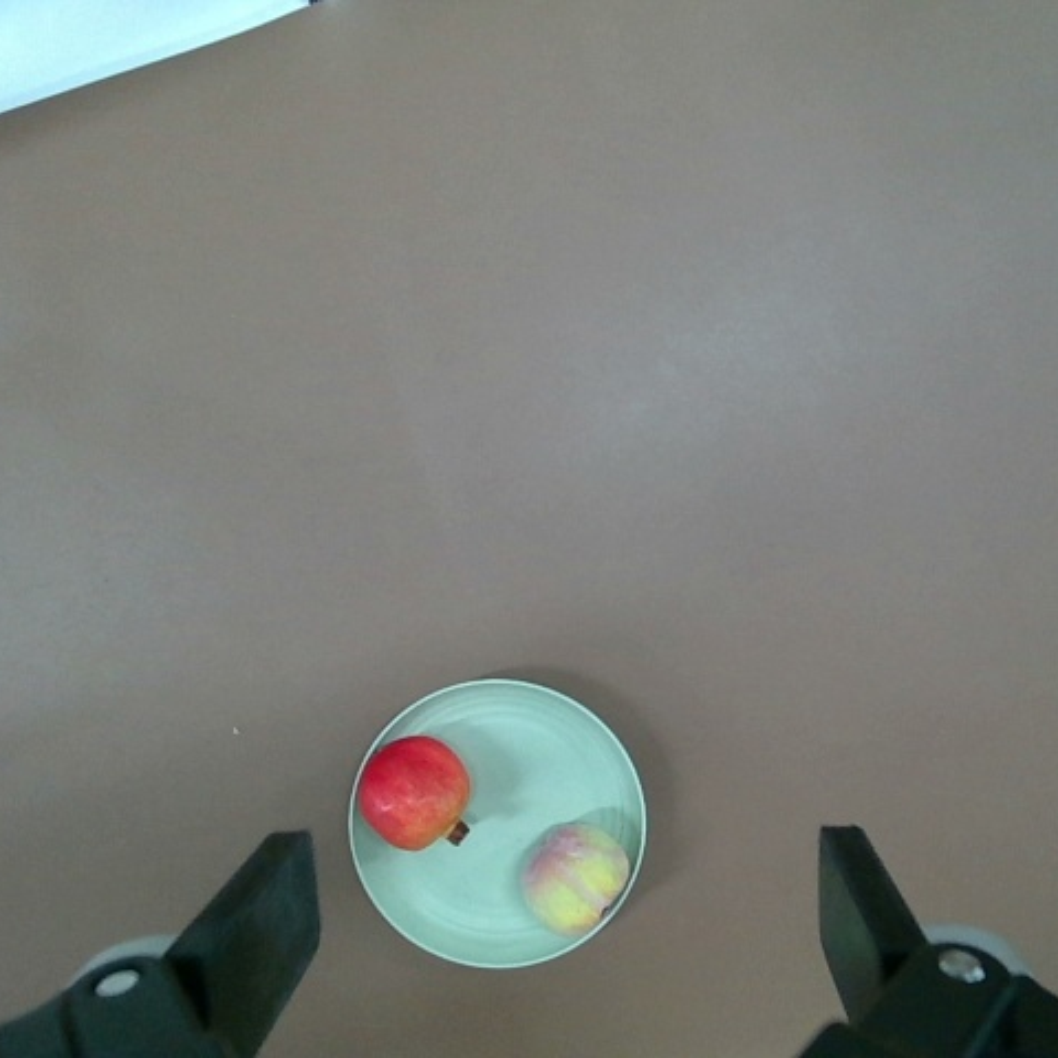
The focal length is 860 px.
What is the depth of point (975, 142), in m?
0.644
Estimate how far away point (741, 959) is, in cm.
67.5
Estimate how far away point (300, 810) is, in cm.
66.6
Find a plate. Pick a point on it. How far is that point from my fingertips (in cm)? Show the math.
Where the fingertips would meet: at (568, 843), depth ≈ 16.4 cm
Plate: at (547, 765), depth ≈ 65.8 cm
Forward = object depth − fingertip depth = 65.8 − 16.4 = 49.4 cm
Right of the fingertips ≈ -4.9 cm
Down from the fingertips ≈ 12.0 cm
Total distance = √(forward² + right² + down²) = √(49.4² + (-4.9)² + 12.0²) = 51.1 cm
